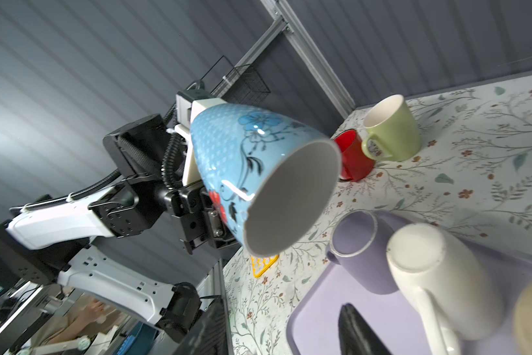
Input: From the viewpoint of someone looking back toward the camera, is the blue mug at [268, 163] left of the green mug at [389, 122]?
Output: no
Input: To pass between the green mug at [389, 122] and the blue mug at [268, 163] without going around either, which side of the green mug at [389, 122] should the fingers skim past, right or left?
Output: left
